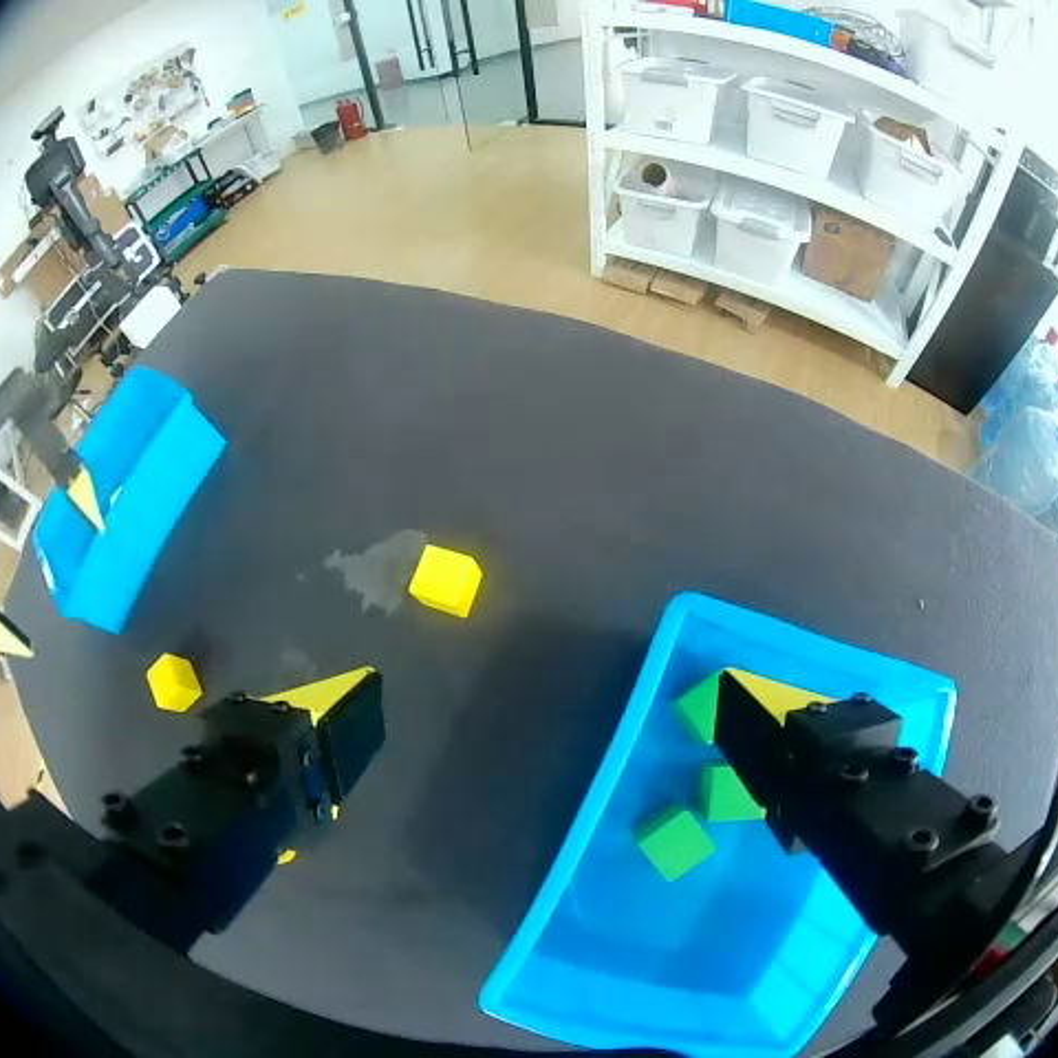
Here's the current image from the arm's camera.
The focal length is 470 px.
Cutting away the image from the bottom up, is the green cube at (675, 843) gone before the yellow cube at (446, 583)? yes
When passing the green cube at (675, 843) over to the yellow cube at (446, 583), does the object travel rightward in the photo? no
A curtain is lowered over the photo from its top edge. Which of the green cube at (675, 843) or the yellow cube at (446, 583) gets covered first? the yellow cube
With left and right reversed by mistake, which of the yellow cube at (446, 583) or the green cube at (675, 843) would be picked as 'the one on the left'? the green cube
